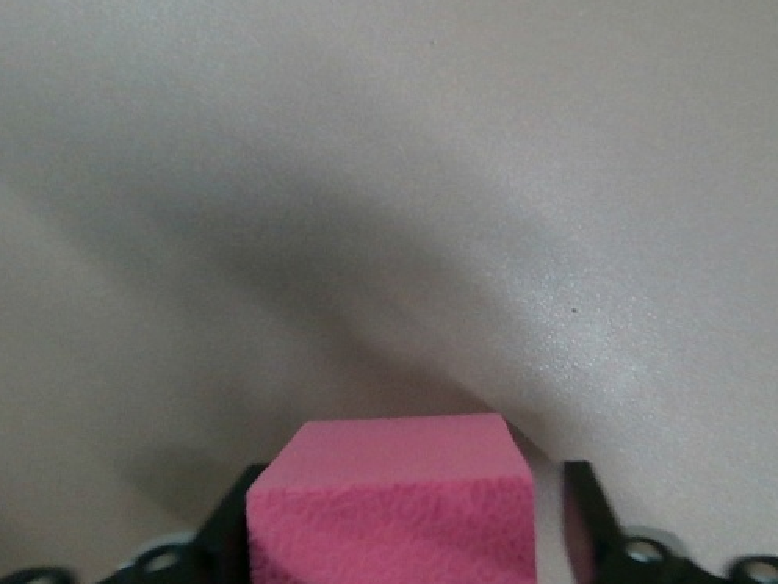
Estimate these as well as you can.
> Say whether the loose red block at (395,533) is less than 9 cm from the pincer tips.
yes
